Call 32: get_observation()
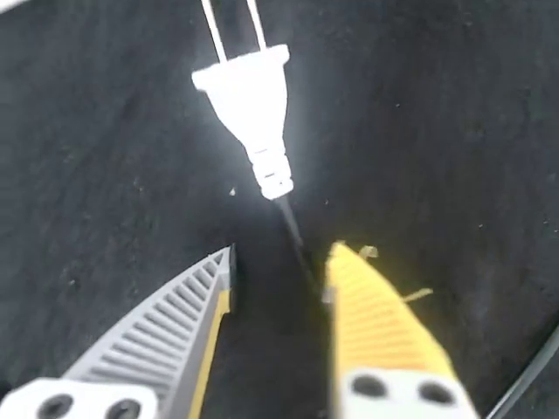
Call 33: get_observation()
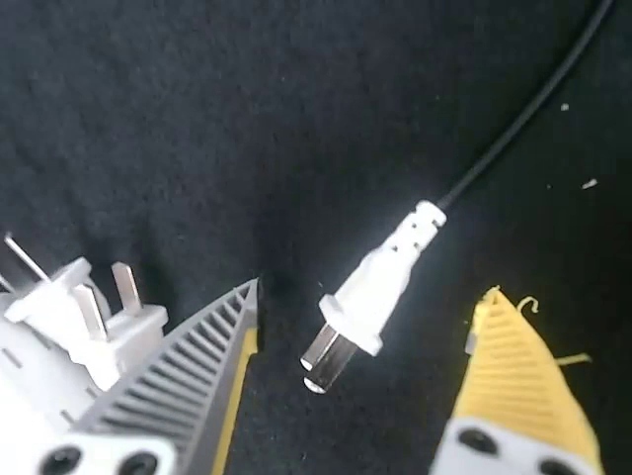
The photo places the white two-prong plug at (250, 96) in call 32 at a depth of 10.3 centimeters.
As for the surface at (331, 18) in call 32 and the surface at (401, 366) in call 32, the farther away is the surface at (331, 18) in call 32.
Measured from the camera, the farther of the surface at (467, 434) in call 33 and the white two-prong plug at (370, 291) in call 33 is the white two-prong plug at (370, 291) in call 33.
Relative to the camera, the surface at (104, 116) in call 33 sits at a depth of 11.8 centimeters.
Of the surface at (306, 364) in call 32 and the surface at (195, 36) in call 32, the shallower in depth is the surface at (195, 36) in call 32.
